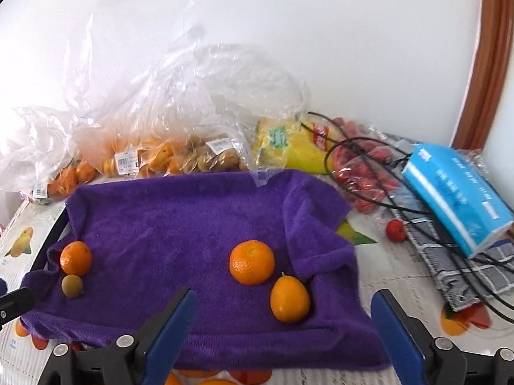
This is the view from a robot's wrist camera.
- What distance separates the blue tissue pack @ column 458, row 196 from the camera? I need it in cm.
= 24.0
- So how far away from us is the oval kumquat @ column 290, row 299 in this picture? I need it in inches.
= 7.4
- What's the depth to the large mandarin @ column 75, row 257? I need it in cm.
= 19.6
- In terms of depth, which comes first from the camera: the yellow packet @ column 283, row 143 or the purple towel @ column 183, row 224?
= purple towel
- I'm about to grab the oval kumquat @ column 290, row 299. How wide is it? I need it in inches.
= 1.2
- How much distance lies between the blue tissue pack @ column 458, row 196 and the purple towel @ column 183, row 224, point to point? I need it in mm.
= 324
